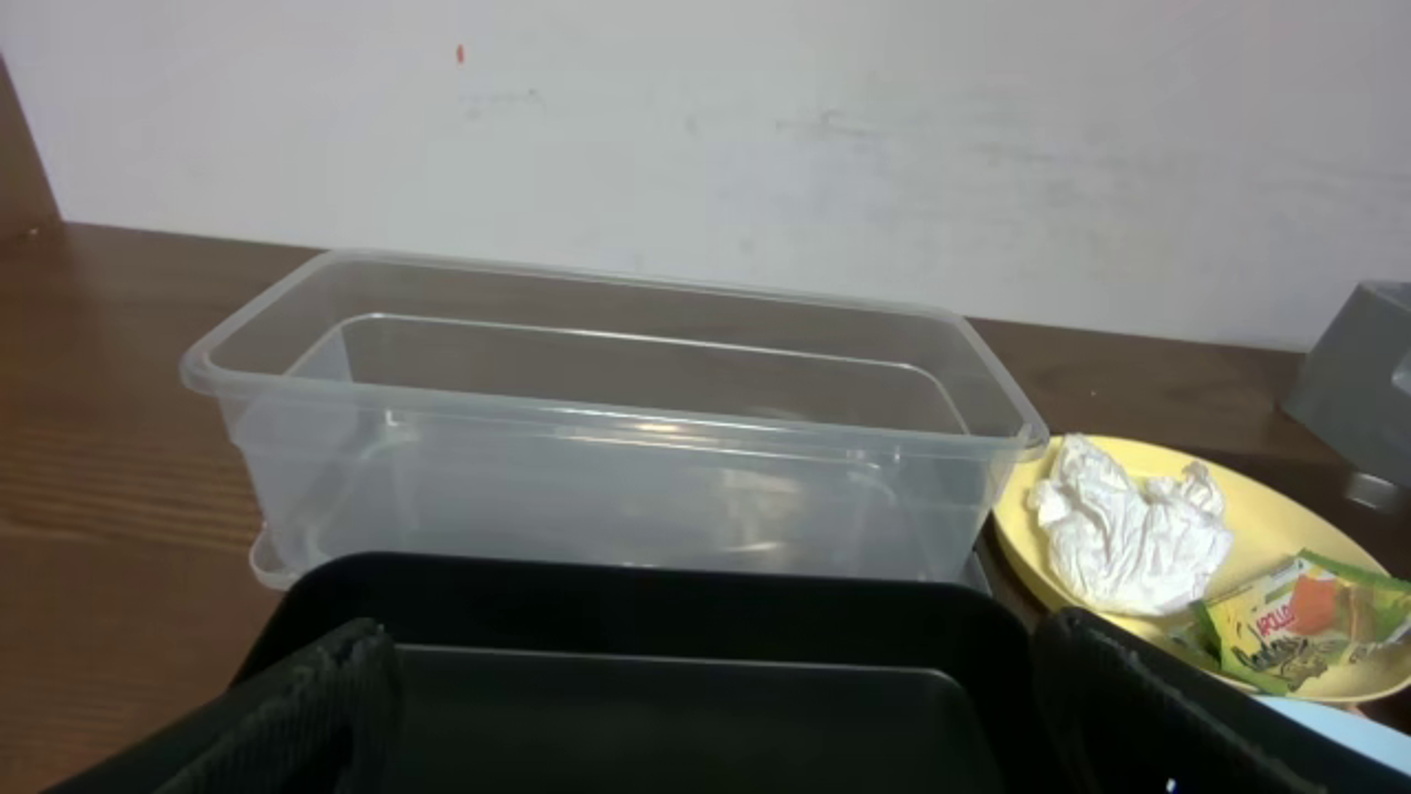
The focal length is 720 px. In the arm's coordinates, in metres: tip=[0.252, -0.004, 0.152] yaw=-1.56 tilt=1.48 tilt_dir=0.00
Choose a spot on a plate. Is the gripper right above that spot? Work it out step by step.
Plate: pixel (1275, 528)
Going straight down, the gripper lands: below the picture
Gap right in the picture ≈ 0.320 m
Gap up in the picture ≈ 0.224 m
Picture right, in the arm's axes = (cos(yaw), sin(yaw)) = (cos(-1.56), sin(-1.56)) = (0.011, -1.000)
Picture up, in the arm's axes = (-sin(yaw), cos(yaw)) = (1.000, 0.011)
Move = gap right × picture right + gap up × picture up = 0.320 × (0.011, -1.000) + 0.224 × (1.000, 0.011) = (0.228, -0.318) m
Goal = tip + move = (0.252, -0.004) + (0.228, -0.318) = (0.480, -0.322) m
Length of the move = √(0.228² + (-0.318)²) = 0.391 m
Lined up (within 0.02 m)? 0.391 ≥ 0.02, so no
